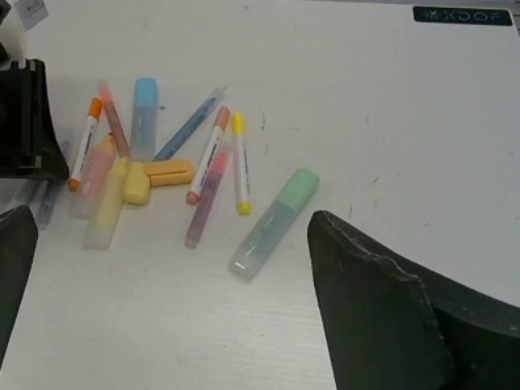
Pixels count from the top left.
Q1. Tell me the sideways distance I'd have to cover to line up with the light blue pen near (216, 97). I need it in cm.
A1. 3.0 to the right

Q2. Estimate how far the mint green marker sits to the left or right of the gripper tips. I need it in cm.
A2. 7.0 to the right

Q3. how far ahead along the gripper direction is the light blue pen near (216, 97)
I need it in cm. Just the number.
A3. 33.0

Q4. If the hand keeps moving straight where it points, how far until the fingertips are level with the mint green marker (cm)? Just the number.
A4. 15.4

